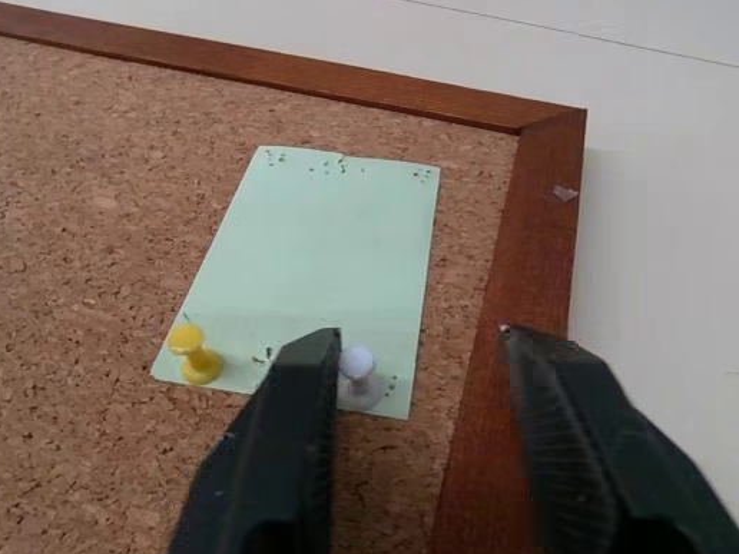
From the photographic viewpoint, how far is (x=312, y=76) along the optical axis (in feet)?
0.59

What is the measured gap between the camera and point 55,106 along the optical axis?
0.17m

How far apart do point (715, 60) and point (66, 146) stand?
233 millimetres

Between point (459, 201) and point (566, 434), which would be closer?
point (566, 434)

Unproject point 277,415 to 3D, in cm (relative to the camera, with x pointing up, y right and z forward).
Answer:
(-1.8, -1.2, 7.2)

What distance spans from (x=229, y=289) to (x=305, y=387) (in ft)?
0.17

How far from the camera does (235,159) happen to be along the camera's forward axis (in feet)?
0.50

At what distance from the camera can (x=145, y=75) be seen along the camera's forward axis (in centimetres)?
18.0

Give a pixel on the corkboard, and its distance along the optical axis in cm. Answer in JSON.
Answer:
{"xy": [45, 209], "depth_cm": 13.7}

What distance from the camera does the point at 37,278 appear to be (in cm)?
12.3

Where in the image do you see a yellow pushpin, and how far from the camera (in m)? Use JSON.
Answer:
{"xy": [194, 354], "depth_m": 0.103}

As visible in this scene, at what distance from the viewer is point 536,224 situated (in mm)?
138

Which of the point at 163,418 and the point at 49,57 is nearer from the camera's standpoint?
the point at 163,418

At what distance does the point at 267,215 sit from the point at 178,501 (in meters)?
0.07

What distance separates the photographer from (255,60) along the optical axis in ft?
0.60

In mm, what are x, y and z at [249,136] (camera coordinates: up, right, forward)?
(40, -34, 160)

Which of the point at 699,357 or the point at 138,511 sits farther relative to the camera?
the point at 699,357

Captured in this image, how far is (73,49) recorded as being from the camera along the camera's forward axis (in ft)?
0.62

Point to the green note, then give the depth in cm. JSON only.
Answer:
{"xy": [322, 258], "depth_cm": 13.0}

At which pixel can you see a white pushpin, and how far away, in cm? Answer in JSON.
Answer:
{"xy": [360, 367], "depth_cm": 10.2}

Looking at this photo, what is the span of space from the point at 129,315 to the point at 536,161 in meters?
0.11
